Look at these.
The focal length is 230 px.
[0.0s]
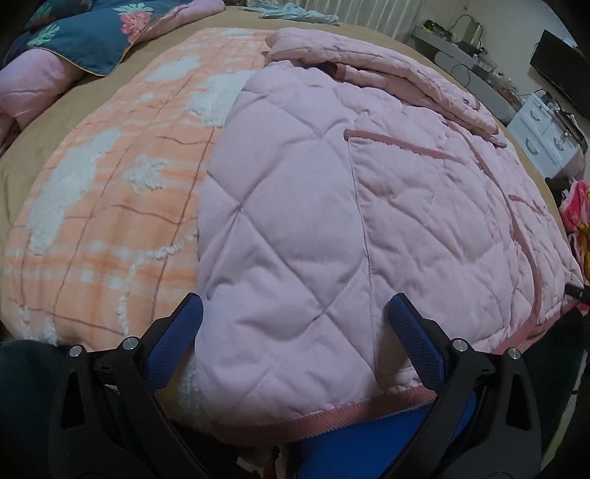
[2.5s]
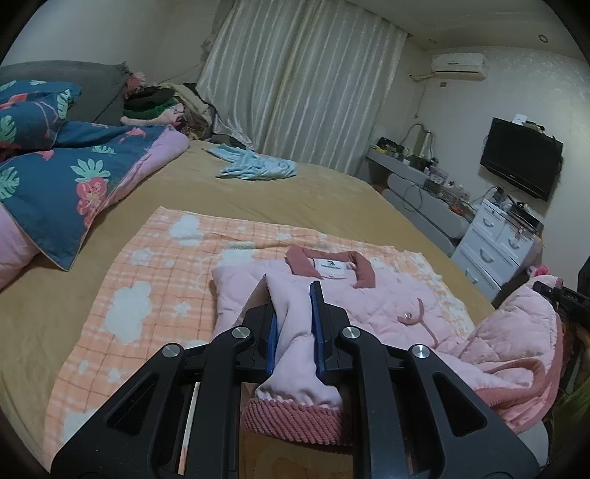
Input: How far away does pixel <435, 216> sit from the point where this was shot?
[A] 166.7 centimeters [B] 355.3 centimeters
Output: [A]
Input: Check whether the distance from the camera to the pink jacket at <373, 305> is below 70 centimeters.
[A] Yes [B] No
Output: [A]
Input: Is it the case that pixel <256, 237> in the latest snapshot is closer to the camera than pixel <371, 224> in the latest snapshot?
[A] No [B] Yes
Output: [B]
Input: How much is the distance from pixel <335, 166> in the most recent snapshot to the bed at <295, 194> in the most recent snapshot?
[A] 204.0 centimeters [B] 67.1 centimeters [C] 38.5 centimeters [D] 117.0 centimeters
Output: [A]
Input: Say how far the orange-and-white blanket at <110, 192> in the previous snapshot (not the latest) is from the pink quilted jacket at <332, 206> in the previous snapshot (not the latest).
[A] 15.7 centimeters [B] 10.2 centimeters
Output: [A]
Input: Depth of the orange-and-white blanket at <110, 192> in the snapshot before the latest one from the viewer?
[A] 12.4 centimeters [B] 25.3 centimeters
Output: [A]
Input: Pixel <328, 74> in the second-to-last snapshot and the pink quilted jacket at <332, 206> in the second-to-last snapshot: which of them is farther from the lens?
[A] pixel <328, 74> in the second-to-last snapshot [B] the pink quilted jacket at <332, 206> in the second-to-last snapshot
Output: [A]
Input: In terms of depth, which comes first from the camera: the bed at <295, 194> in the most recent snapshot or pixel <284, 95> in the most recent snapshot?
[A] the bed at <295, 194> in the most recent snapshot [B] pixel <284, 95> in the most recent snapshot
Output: [A]
